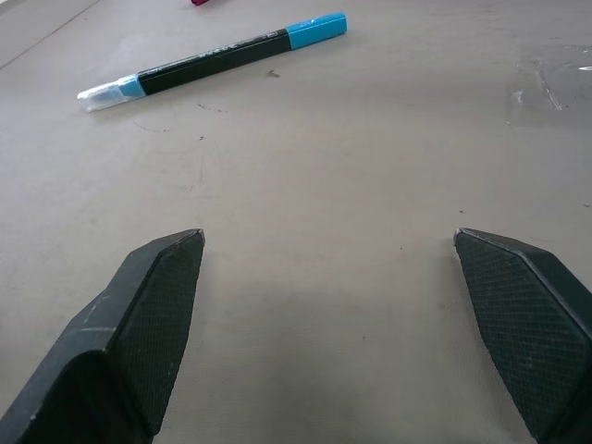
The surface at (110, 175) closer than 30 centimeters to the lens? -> Yes.
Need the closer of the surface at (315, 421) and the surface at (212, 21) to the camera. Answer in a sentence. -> Of the two, the surface at (315, 421) and the surface at (212, 21), the one nearest the camera is the surface at (315, 421).
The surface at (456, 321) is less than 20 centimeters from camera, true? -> Yes.
